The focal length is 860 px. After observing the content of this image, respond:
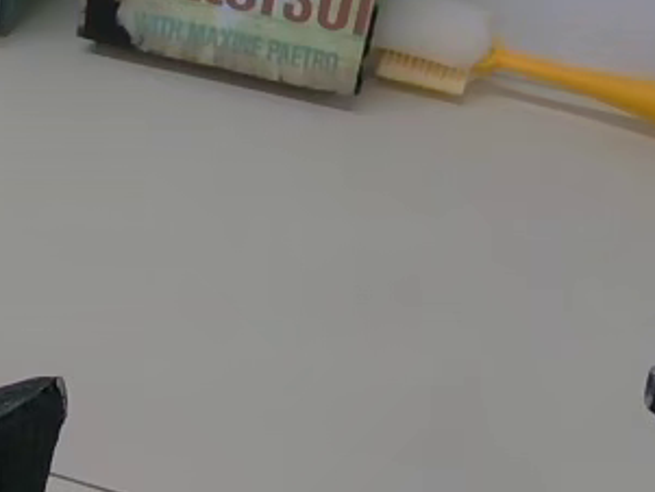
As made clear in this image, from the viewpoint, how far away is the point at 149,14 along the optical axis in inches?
19.54

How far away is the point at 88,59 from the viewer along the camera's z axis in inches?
19.70

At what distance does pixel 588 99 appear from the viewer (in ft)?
1.838

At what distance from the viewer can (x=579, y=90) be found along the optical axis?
536 mm

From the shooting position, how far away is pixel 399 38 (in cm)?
52.3

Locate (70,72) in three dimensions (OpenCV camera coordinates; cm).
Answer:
(-14.5, -9.7, 48.4)

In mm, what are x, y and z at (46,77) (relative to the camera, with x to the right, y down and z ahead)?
(-157, -94, 478)

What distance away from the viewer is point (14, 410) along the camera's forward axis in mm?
83

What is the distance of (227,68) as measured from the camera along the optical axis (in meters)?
0.496

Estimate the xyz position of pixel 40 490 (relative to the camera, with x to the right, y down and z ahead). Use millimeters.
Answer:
(-31, 27, 90)

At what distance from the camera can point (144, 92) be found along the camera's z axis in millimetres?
477

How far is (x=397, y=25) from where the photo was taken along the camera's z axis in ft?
1.718

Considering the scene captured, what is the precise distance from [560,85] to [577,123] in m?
0.026
